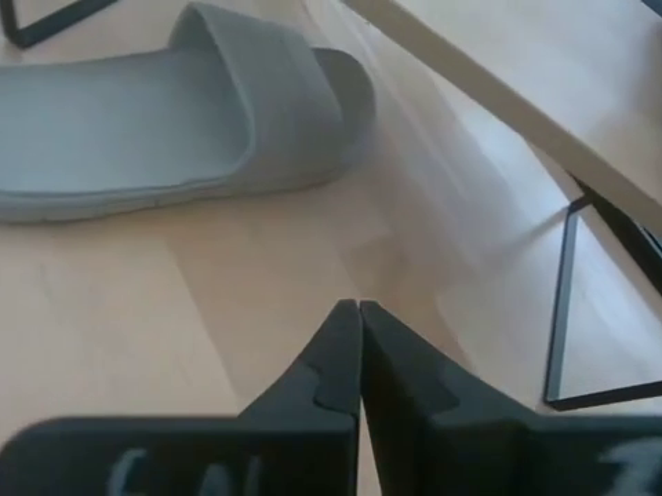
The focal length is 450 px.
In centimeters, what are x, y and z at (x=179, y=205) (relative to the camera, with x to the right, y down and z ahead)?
(-8.5, -2.4, 25.0)

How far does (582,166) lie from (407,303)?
5.53 inches

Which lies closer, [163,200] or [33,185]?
[33,185]

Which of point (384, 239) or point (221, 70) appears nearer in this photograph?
point (221, 70)

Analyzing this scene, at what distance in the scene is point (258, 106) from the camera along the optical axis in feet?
0.751

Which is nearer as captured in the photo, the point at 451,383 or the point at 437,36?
the point at 451,383

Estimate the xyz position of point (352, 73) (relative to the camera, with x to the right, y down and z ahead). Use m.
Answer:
(0.015, -0.127, 0.328)

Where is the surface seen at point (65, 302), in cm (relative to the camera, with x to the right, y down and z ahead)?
(-12.2, 2.5, 20.4)

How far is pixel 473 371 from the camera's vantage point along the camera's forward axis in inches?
11.16

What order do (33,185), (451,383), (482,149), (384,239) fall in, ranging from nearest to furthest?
(451,383) → (33,185) → (384,239) → (482,149)

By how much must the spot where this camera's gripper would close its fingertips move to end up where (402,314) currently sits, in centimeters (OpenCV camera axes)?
(3.5, 2.3, 17.1)

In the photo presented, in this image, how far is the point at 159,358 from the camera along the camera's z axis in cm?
21.0

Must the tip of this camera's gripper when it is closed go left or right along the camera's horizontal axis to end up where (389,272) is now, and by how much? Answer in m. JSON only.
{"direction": "right", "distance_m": 0.029}

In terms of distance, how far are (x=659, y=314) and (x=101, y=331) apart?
434 mm

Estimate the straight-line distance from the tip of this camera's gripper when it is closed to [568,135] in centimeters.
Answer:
11.6

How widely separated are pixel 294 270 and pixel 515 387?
6.39 inches

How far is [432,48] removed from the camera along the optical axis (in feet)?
0.543

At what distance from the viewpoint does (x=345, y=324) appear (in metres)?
0.088

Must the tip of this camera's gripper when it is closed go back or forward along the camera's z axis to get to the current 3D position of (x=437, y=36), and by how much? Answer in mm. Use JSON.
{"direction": "forward", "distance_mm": 53}

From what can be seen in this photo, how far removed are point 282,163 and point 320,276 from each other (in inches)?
2.74

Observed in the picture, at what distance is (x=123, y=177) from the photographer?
223 millimetres

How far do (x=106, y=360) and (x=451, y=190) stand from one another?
0.265m

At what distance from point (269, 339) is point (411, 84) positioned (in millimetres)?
267

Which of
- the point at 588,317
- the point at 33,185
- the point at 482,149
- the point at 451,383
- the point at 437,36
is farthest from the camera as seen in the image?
the point at 482,149

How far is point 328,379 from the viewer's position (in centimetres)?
6.6

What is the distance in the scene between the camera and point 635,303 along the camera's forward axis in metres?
0.383

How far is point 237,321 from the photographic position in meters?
0.234
